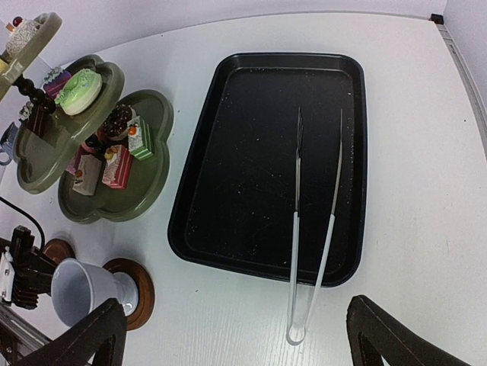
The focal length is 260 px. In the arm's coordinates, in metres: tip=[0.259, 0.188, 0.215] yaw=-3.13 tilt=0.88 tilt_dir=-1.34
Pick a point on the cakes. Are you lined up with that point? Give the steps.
Cakes: at (114, 168)
Where the gripper would land, going straight down: (284, 295)
Gap right in the picture ~ -0.243 m
Gap up in the picture ~ 0.182 m
Picture right, in the arm's axes = (cos(yaw), sin(yaw)) = (cos(-3.13), sin(-3.13)) = (-1.000, -0.012)
Picture up, in the arm's axes = (-sin(yaw), cos(yaw)) = (0.012, -1.000)
Move = gap right * picture right + gap up * picture up = -0.243 * (-1.000, -0.012) + 0.182 * (0.012, -1.000) = (0.245, -0.179) m
Target = tip + move = (0.259, 0.188) + (0.245, -0.179) = (0.504, 0.009) m
Distance to move = sqrt(0.245**2 + (-0.179)**2) = 0.303 m
Lined up (within 0.02 m)? 0.303 >= 0.02, so no
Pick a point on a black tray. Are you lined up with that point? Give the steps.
Black tray: at (198, 191)
Where the gripper would land, going straight down: (284, 295)
Gap right in the picture ~ -0.112 m
Gap up in the picture ~ 0.144 m
Picture right, in the arm's axes = (cos(yaw), sin(yaw)) = (cos(-3.13), sin(-3.13)) = (-1.000, -0.012)
Picture up, in the arm's axes = (-sin(yaw), cos(yaw)) = (0.012, -1.000)
Move = gap right * picture right + gap up * picture up = -0.112 * (-1.000, -0.012) + 0.144 * (0.012, -1.000) = (0.114, -0.143) m
Target = tip + move = (0.259, 0.188) + (0.114, -0.143) = (0.373, 0.045) m
Distance to move = sqrt(0.114**2 + (-0.143)**2) = 0.183 m
Lined up (within 0.02 m)? 0.183 >= 0.02, so no
